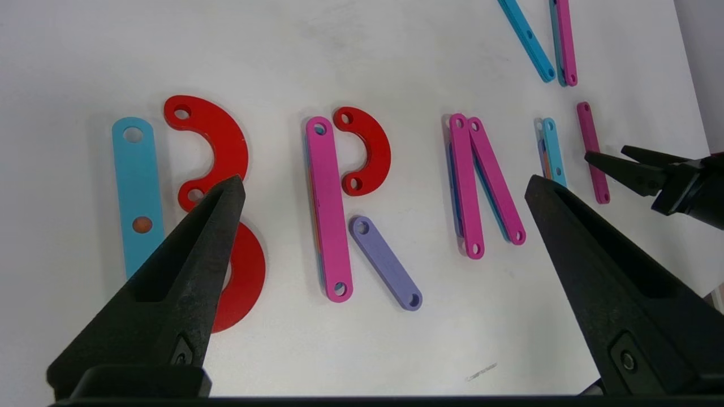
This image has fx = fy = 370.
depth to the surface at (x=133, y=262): 19.5 cm
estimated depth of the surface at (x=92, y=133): 20.3 cm
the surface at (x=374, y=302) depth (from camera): 27.6 cm
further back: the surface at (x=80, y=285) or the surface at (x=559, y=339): the surface at (x=559, y=339)
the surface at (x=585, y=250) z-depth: 8.9 cm
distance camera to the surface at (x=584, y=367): 38.6 cm
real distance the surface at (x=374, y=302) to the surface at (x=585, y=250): 20.2 cm
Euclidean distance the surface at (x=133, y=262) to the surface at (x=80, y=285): 2.9 cm
